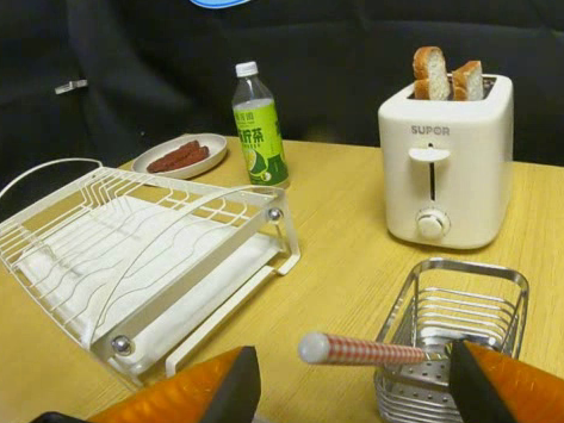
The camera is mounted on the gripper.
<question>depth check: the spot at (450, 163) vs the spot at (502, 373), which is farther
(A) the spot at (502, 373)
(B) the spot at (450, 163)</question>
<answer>(B)</answer>
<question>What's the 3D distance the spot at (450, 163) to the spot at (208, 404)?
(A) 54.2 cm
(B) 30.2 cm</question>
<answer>(B)</answer>
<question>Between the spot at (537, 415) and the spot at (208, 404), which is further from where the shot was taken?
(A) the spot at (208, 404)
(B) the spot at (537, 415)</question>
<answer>(A)</answer>
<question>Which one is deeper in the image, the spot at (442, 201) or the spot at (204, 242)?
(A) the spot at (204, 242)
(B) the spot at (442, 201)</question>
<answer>(A)</answer>
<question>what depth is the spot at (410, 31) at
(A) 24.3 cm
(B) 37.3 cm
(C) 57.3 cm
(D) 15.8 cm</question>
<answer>(C)</answer>
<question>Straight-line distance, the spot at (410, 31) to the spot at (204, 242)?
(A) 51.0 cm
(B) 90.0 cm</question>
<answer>(A)</answer>
